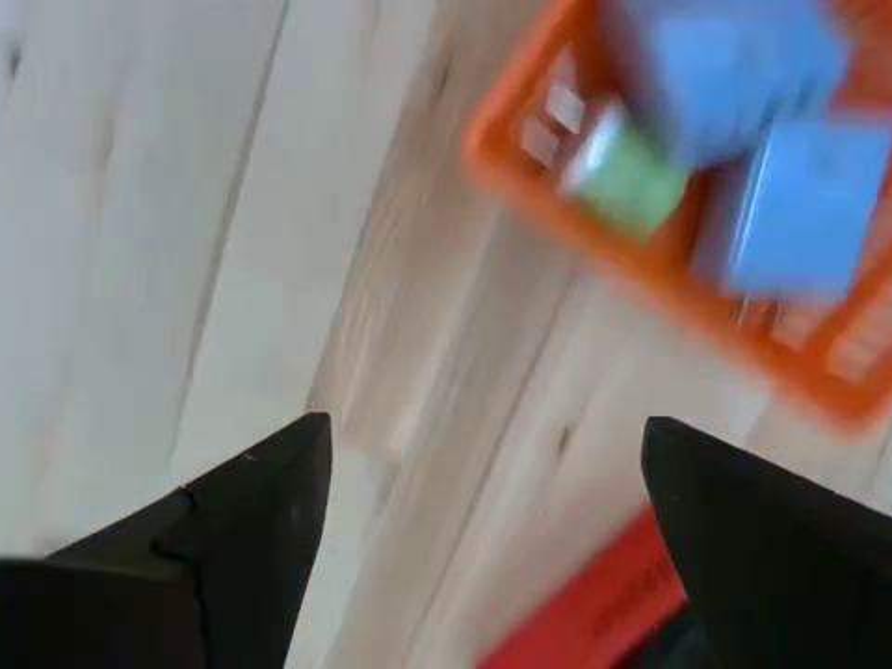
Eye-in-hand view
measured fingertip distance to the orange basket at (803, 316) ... 164 mm
